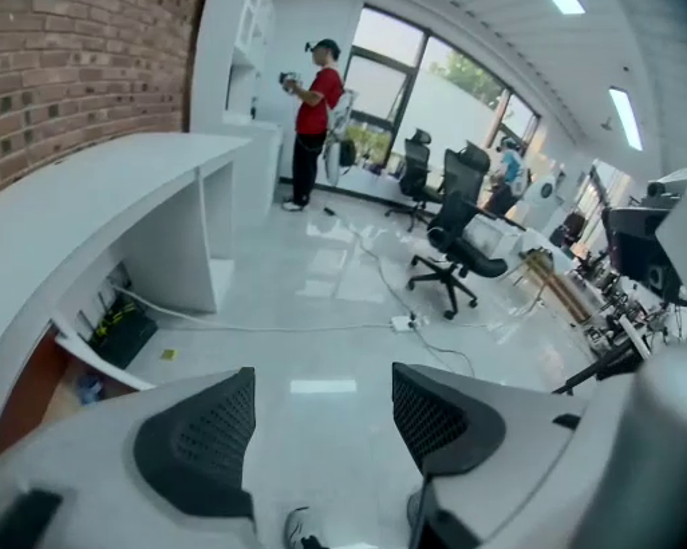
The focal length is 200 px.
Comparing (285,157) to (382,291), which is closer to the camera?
(382,291)

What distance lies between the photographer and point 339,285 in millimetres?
1317

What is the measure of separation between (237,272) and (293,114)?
6.444 feet

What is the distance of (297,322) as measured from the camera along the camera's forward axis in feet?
3.320

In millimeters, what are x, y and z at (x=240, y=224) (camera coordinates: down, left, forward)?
(-404, 818, 1463)

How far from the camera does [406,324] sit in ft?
3.946

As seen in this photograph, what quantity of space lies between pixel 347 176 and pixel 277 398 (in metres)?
2.680

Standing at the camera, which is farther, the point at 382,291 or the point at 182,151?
the point at 382,291

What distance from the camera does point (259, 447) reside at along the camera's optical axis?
0.548 m

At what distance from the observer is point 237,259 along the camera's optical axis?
1200mm

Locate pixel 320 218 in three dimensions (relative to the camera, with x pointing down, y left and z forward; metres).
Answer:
(-0.559, 0.222, 1.978)

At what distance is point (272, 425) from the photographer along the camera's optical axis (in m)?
0.624

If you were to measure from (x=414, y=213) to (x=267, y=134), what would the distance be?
2030 mm

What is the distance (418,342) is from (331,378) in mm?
580

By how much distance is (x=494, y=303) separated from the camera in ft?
5.875

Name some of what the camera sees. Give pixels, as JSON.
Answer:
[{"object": "drawer", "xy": [19, 405]}]

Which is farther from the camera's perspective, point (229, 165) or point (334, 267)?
point (334, 267)

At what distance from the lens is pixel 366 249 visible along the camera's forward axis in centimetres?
176.8
